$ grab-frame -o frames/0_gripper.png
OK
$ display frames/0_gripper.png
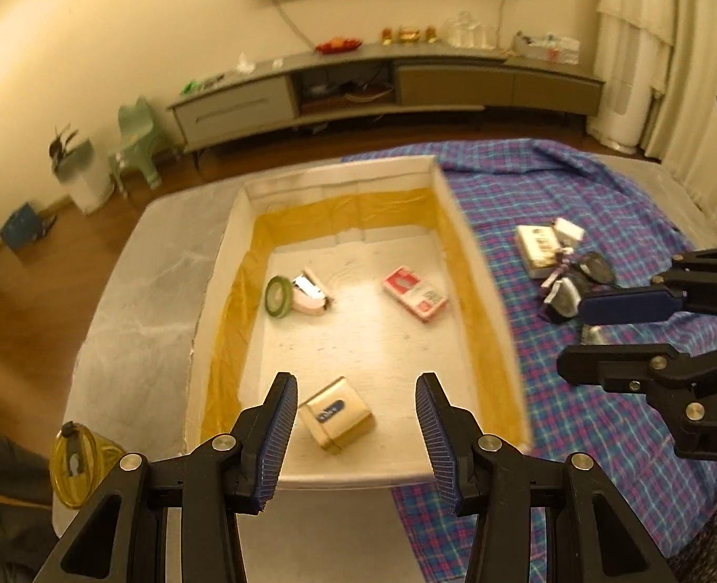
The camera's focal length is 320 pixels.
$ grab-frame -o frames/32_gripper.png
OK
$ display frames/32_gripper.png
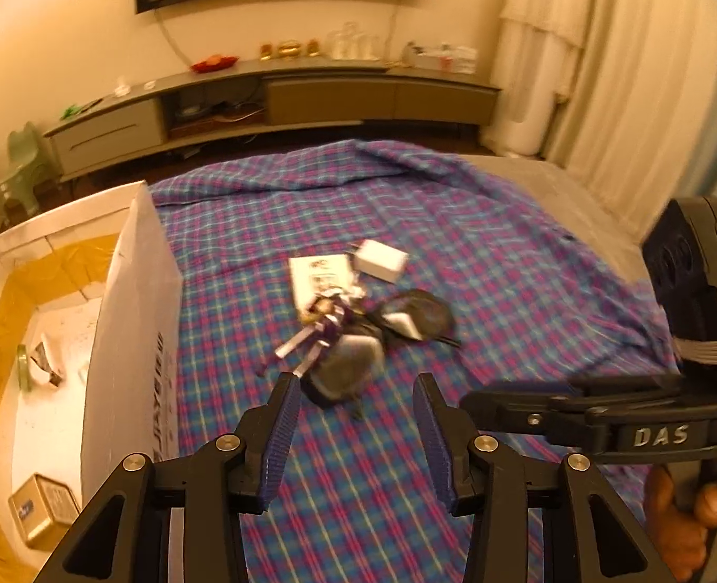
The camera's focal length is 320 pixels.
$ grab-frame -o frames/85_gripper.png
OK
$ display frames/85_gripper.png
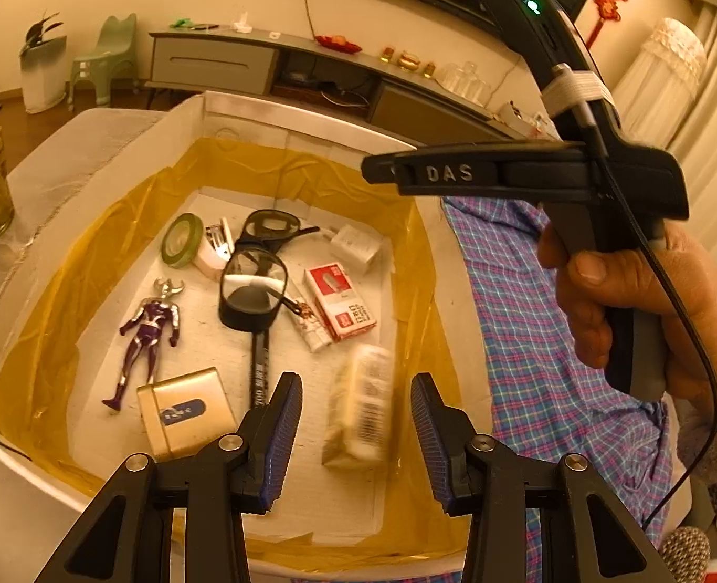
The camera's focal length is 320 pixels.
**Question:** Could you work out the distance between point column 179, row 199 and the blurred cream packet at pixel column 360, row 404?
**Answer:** 0.237 m

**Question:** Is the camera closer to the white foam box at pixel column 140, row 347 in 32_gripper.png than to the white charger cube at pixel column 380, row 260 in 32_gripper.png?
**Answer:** Yes

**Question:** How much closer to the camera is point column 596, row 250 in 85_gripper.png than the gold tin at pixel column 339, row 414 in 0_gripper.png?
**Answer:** 0.148 m

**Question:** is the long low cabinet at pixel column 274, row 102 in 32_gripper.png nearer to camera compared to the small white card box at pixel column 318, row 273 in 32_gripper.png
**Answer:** No

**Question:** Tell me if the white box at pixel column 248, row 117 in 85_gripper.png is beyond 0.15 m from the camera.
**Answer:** Yes

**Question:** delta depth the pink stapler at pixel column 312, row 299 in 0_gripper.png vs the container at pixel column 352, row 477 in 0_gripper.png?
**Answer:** 0.195 m

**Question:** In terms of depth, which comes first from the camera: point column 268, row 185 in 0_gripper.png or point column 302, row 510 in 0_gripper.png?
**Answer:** Point column 302, row 510 in 0_gripper.png

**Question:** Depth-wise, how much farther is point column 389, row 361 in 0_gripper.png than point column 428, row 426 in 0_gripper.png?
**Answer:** 0.226 m

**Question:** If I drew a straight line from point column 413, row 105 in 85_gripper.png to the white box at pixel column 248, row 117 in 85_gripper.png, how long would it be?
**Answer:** 1.247 m

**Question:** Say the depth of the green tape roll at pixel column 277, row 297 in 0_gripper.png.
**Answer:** 0.361 m

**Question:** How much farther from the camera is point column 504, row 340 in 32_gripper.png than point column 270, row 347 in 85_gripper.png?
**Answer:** 0.041 m

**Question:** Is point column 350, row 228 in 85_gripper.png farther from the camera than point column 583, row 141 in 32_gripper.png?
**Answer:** No

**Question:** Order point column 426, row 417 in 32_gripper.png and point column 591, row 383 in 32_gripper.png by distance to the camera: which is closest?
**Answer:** Point column 426, row 417 in 32_gripper.png

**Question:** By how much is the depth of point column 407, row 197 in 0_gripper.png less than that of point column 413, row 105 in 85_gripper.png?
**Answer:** 0.875 m

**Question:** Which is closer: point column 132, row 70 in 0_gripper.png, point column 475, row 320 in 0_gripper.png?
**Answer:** Point column 475, row 320 in 0_gripper.png

